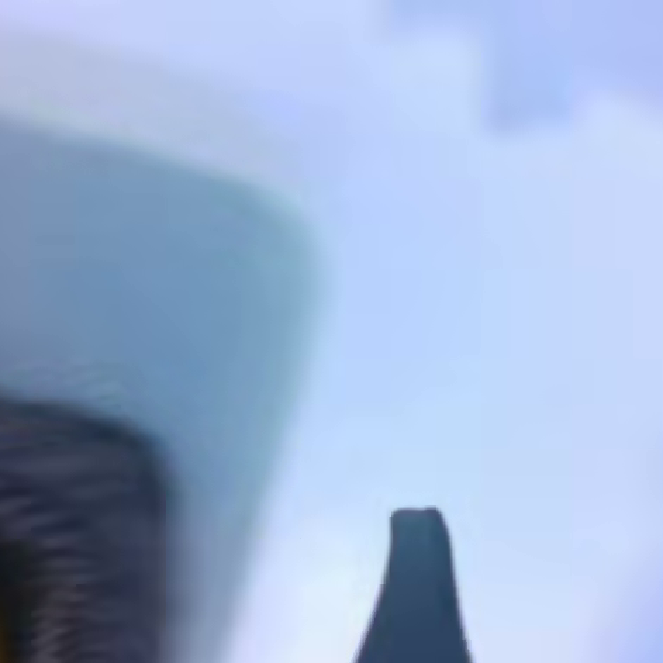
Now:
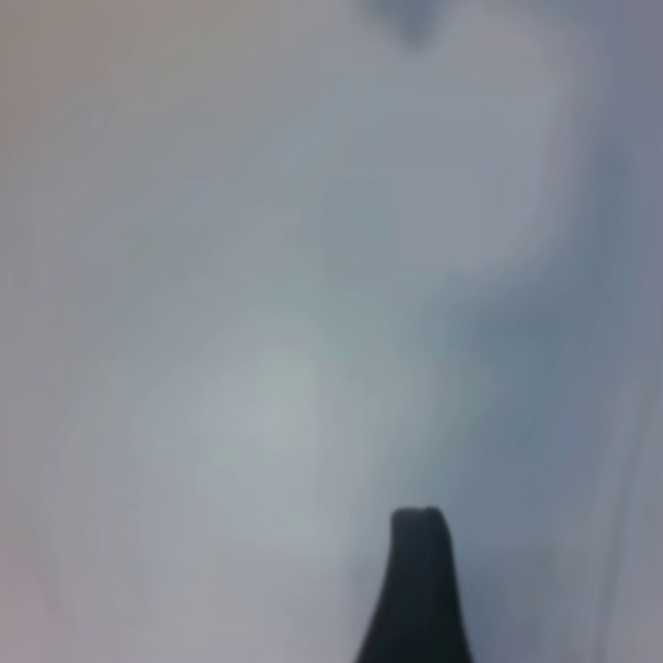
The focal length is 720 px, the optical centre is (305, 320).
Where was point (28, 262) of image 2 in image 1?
out of view
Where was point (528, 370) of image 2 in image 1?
out of view
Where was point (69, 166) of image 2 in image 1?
out of view
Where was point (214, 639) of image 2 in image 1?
out of view
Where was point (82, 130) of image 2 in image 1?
out of view
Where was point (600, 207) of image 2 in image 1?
out of view
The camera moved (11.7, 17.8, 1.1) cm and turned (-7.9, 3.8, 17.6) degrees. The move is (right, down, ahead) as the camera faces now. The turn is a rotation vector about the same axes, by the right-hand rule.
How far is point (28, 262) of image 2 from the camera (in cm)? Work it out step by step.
In image 1: out of view, so can't triangulate
Depth by eye ~ 30.3 cm
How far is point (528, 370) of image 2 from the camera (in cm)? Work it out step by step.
In image 1: out of view, so can't triangulate
Depth by eye ~ 30.0 cm
